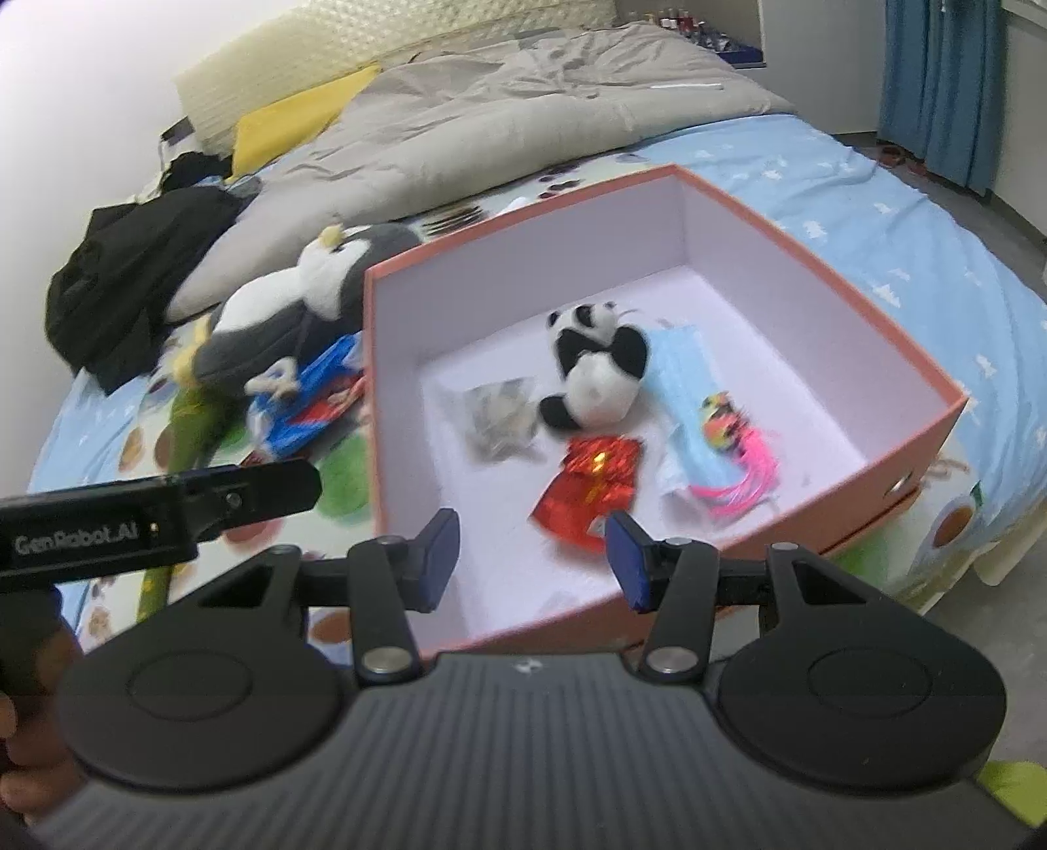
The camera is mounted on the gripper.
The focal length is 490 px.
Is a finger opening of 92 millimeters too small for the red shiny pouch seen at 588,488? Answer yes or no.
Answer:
No.
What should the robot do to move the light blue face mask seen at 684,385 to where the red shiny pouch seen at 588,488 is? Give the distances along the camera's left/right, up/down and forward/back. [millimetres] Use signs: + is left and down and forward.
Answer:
+83, +73, -48
